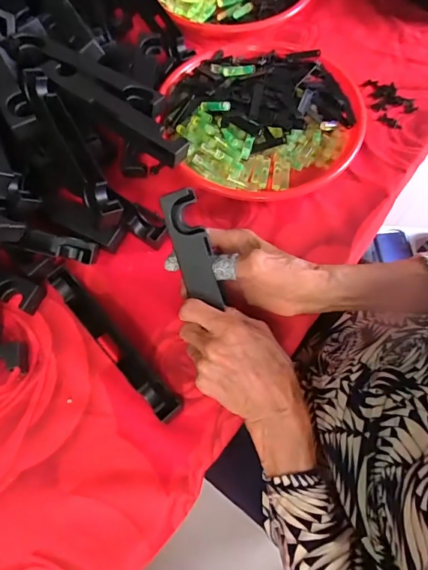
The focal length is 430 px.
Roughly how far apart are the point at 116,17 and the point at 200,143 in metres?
0.30

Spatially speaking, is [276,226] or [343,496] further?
[276,226]

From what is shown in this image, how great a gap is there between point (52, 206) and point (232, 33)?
365mm

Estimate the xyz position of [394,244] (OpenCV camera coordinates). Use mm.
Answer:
(389, -86, 926)

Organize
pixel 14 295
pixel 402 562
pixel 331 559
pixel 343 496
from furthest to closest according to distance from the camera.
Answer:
pixel 14 295 → pixel 343 496 → pixel 331 559 → pixel 402 562

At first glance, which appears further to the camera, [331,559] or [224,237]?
[224,237]

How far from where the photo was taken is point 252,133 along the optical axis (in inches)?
20.17

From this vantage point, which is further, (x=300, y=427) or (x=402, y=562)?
(x=300, y=427)

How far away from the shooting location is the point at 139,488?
0.39m

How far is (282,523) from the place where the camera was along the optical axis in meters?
0.35

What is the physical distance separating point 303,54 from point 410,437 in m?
0.49

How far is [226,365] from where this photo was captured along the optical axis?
0.36 m

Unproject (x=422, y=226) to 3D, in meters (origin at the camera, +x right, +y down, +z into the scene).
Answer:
(0.786, -0.220, 1.623)

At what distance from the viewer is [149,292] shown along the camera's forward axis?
47.1 centimetres

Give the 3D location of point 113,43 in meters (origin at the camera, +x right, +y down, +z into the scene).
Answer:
(-0.130, -0.312, 0.555)

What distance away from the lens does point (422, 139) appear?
21.33 inches

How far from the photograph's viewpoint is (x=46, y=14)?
610 millimetres

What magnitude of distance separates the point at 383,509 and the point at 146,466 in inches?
8.04

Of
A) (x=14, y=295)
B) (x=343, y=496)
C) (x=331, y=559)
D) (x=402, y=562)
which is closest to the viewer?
(x=402, y=562)

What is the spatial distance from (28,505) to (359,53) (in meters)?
0.68

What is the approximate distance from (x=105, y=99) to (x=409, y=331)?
1.336ft

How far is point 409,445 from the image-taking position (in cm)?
33.2

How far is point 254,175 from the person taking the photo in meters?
0.52
